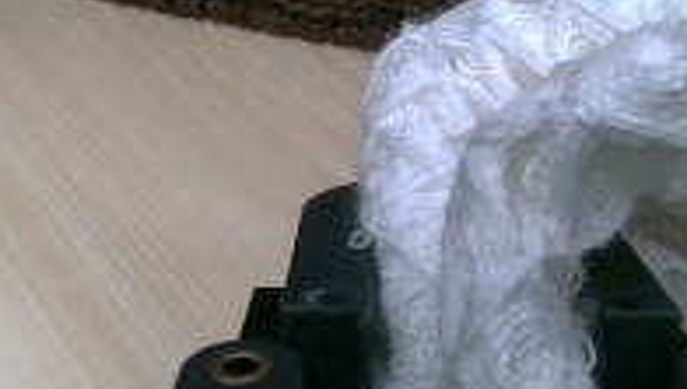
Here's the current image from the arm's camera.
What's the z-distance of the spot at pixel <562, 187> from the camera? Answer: It's roughly 7.6 centimeters from the lens.
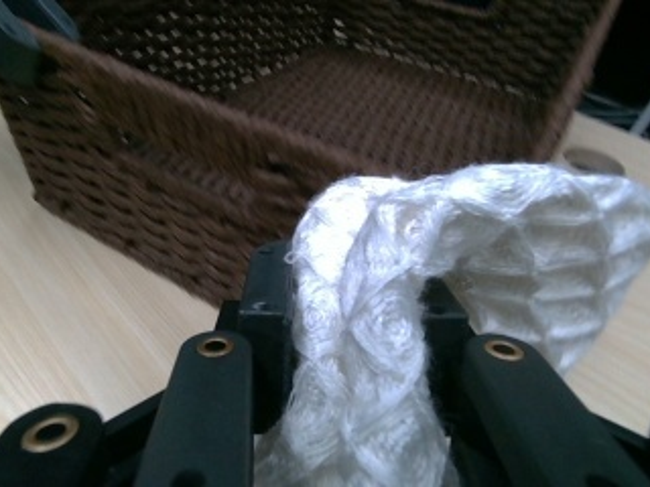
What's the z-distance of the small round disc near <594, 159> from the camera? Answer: It's roughly 40.3 centimeters from the lens.
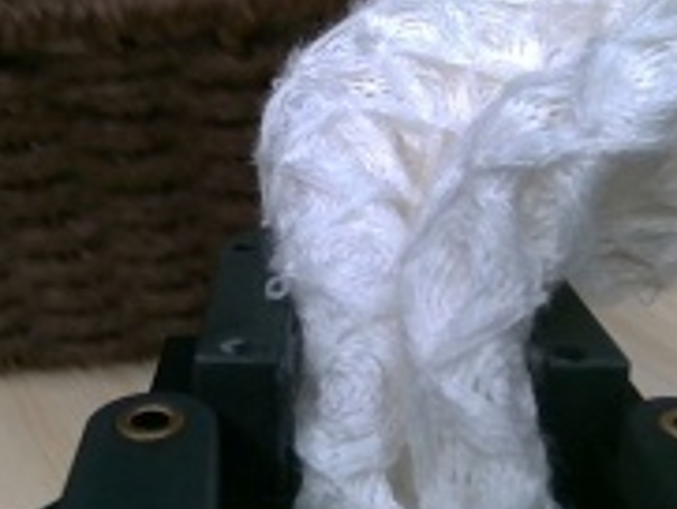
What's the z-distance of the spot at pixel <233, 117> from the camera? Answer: It's roughly 17.3 centimeters from the lens.
